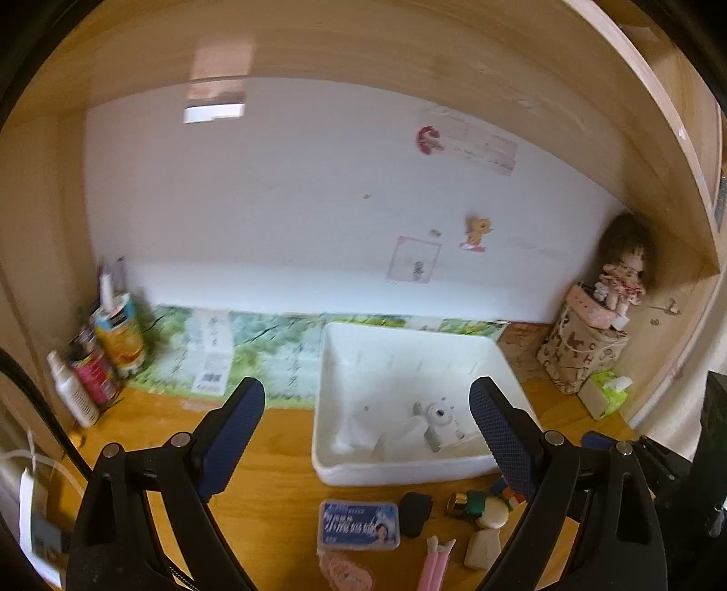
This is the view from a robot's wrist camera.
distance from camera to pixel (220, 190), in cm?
31.1 centimeters, roughly.
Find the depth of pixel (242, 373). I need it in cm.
About 42.7 centimeters from the camera.
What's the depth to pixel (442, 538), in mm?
It's about 245 millimeters away.
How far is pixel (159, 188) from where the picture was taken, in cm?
28.6 centimeters from the camera.
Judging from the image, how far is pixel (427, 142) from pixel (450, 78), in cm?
I'd say 10.2 centimeters.
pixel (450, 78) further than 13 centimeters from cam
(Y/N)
Y
